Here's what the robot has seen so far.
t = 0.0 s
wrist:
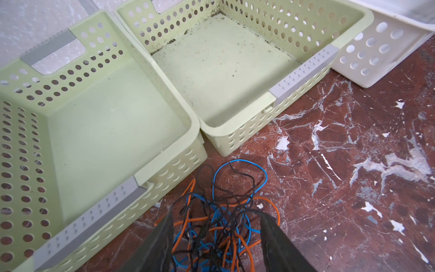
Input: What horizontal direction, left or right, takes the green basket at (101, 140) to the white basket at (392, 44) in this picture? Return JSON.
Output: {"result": "right"}
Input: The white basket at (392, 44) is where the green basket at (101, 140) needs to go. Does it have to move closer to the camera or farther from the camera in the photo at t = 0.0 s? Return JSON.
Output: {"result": "closer"}
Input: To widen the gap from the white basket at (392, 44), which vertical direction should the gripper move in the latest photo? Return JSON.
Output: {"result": "down"}
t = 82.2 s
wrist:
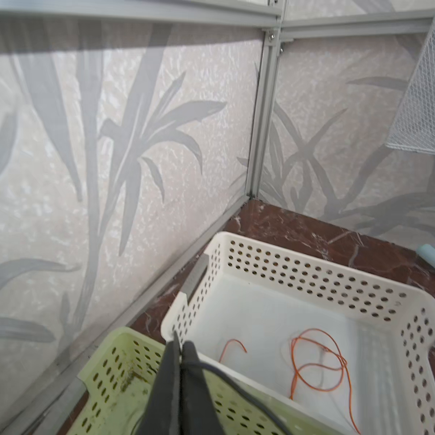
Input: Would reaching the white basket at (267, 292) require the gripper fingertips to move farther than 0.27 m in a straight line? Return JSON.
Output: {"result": true}
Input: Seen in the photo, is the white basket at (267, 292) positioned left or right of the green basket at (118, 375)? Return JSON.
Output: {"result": "right"}
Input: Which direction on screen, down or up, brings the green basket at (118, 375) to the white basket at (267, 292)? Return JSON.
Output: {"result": "up"}
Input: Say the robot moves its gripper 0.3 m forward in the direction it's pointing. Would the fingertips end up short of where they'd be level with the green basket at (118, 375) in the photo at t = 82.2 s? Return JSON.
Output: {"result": false}
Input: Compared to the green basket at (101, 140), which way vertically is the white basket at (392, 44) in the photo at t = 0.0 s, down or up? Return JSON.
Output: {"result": "up"}
